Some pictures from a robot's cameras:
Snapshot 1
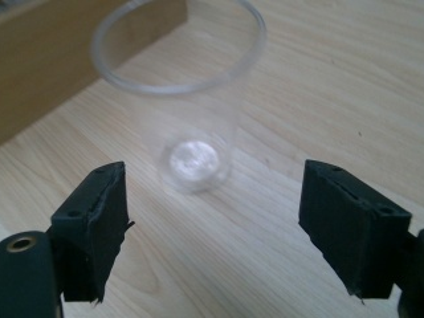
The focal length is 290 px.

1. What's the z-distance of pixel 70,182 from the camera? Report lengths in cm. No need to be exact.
18
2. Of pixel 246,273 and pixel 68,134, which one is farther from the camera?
pixel 68,134
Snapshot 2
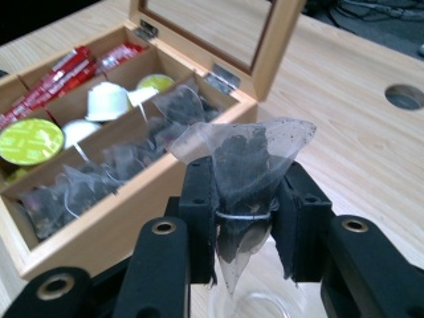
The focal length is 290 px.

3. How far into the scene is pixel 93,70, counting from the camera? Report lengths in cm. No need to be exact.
32
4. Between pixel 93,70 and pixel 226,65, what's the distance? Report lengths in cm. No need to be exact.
15
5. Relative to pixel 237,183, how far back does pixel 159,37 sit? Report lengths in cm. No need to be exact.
25
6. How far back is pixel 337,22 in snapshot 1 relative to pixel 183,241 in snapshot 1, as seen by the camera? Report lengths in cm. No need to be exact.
12
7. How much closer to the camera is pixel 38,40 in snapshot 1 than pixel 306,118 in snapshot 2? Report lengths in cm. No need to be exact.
17
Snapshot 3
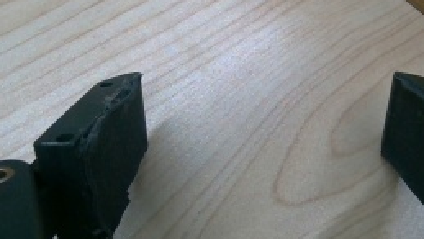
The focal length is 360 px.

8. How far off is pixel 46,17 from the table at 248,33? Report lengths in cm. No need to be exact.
7
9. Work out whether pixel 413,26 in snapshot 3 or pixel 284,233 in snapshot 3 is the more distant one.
pixel 413,26 in snapshot 3
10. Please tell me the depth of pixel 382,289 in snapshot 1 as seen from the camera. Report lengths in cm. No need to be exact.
7
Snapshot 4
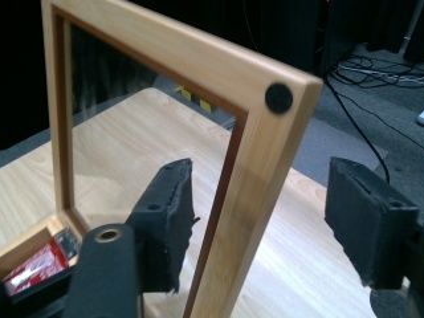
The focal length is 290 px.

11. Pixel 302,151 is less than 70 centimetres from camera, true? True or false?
false
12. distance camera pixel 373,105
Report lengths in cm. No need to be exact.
147
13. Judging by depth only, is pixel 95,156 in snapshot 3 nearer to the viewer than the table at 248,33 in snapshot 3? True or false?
true
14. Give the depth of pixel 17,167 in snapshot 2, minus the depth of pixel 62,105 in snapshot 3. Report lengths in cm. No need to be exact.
18
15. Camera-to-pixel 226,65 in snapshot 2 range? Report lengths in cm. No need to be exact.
29
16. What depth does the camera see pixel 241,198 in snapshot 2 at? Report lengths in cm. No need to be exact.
9
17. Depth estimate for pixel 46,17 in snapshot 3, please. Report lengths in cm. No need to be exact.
13
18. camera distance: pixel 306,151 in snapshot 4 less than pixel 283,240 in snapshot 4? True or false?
false
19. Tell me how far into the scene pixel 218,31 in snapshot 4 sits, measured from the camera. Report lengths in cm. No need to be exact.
144
